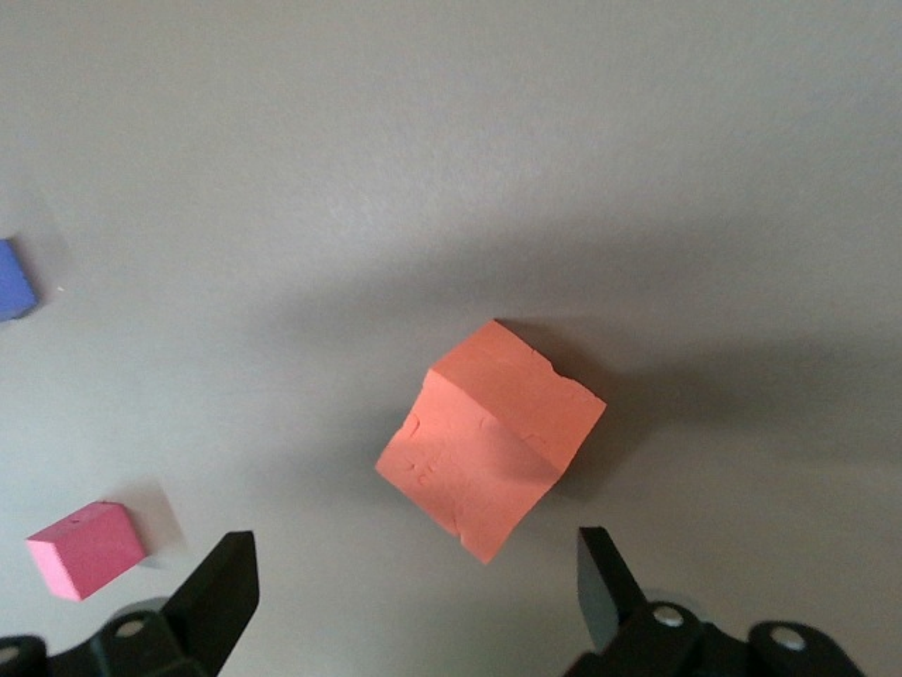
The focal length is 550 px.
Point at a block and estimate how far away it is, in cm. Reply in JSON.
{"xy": [496, 426], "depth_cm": 18.4}
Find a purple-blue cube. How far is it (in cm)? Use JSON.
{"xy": [17, 295], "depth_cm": 36.3}
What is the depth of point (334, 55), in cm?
22.9
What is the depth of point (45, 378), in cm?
42.4
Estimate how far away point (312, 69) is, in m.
0.236
